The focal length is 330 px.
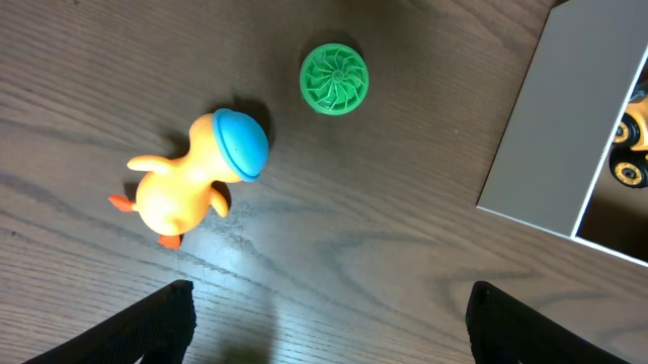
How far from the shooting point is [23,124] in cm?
23.8

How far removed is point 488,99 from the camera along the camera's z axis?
0.287 metres

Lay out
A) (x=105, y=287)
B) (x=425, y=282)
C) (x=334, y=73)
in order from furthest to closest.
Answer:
(x=425, y=282) > (x=105, y=287) > (x=334, y=73)

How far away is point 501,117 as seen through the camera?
0.955ft

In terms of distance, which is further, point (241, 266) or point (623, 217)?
point (623, 217)

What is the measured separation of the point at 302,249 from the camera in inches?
11.01

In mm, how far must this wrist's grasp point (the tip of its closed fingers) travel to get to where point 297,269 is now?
192

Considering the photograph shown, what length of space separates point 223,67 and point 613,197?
1.238 ft

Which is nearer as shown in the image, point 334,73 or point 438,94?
point 334,73

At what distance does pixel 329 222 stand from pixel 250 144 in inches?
3.95

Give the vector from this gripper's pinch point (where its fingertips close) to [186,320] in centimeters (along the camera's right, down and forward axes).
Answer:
(-4.0, 0.7, 0.1)

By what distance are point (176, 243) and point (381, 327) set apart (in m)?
0.192

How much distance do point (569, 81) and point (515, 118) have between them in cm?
5.2

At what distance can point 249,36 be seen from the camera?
25.2 cm

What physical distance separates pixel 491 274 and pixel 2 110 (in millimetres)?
420

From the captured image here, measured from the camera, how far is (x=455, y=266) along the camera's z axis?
303mm

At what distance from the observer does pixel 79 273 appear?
0.842ft

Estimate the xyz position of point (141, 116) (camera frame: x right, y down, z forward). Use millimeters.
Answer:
(-141, -50, 248)

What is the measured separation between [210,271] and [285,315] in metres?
0.075

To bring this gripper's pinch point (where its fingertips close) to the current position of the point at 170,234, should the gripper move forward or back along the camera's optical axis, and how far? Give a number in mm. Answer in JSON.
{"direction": "forward", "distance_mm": 123}

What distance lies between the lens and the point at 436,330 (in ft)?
1.013

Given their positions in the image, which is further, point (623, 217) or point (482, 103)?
point (623, 217)

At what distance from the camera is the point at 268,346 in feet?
0.940

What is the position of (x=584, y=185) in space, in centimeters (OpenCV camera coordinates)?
(15.6, 0.2, 19.7)

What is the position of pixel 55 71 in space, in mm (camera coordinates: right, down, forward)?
(-197, -81, 236)

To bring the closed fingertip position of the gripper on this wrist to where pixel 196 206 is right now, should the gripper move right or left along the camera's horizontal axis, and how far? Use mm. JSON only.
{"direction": "left", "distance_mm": 89}

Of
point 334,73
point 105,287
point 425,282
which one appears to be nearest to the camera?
point 334,73
